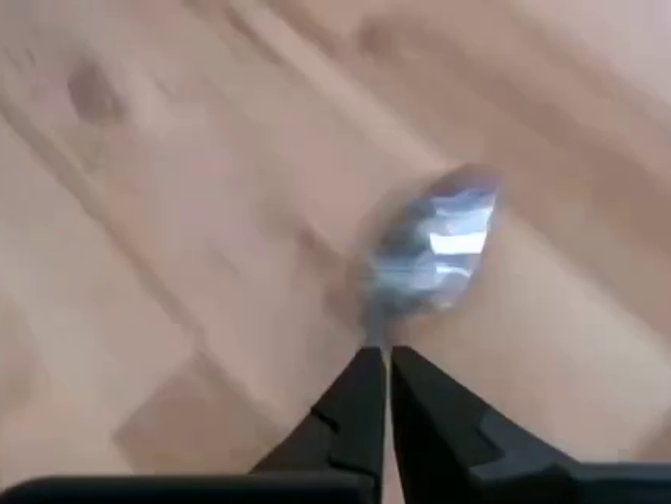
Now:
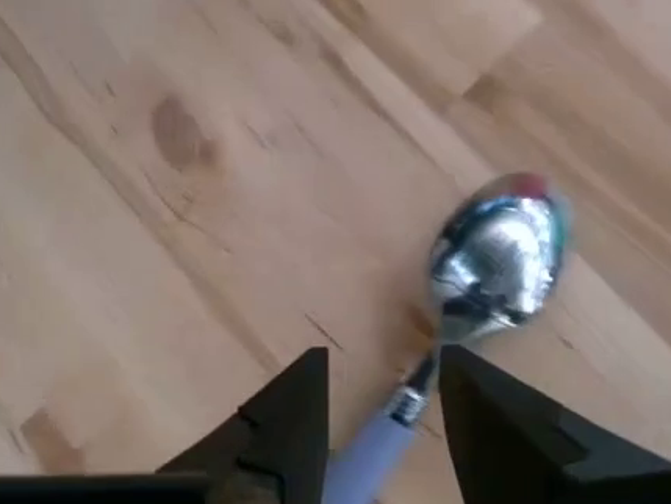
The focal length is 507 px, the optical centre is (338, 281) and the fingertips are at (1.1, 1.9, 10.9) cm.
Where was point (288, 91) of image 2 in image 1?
[194, 47]
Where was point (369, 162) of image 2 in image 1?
[270, 104]
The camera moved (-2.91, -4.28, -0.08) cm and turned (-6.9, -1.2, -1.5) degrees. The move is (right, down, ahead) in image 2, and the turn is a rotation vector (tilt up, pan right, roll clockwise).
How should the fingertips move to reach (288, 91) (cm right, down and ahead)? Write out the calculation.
Same point in image 1: (194, 47)
Lens distortion: small
With the camera's turn undone = (194, 47) rotated by (6.9, 1.2, 1.5) degrees = (204, -34)
Parallax in y = -34 - 91 = -125 px
Pixels from centre = -34 - 281 = -315 px
Depth = (focal length × move down - pixels from centre × move ahead) / parallax = (507 × (-4.28) - (-315) × (-0.08)) / (-125) = (-2169.96 - 25.2) / (-125) = -2195.16 / (-125) = 17.6 cm
Right of the camera = (x - centre x) × depth / focal length = (288 - 338) × 17.6 / 507 = -1.7 cm
Down from the camera = (y - centre y) × depth / focal length = (91 - 281) × 17.6 / 507 = -6.6 cm
From the fingertips = (right, down, depth) - fingertips = (-1.7, -6.6, 17.6) - (1.1, 1.9, 10.9) = (-2.8, -8.5, 6.7) cm
Between the fingers? no
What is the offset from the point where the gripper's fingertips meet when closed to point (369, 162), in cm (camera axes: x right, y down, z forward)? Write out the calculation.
Same point in image 1: (270, 104)
Lens distortion: small
With the camera's turn undone = (270, 104) rotated by (6.9, 1.2, 1.5) degrees = (283, 31)
Parallax in y = 31 - 162 = -131 px
Pixels from centre = 31 - 281 = -250 px
Depth = (focal length × move down - pixels from centre × move ahead) / parallax = (507 × (-4.28) - (-250) × (-0.08)) / (-131) = (-2169.96 - 20) / (-131) = -2189.96 / (-131) = 16.7 cm
Right of the camera = (x - centre x) × depth / focal length = (369 - 338) × 16.7 / 507 = 1.0 cm
Down from the camera = (y - centre y) × depth / focal length = (162 - 281) × 16.7 / 507 = -3.9 cm
From the fingertips = (right, down, depth) - fingertips = (1.0, -3.9, 16.7) - (1.1, 1.9, 10.9) = (-0.1, -5.8, 5.8) cm
Between the fingers? no
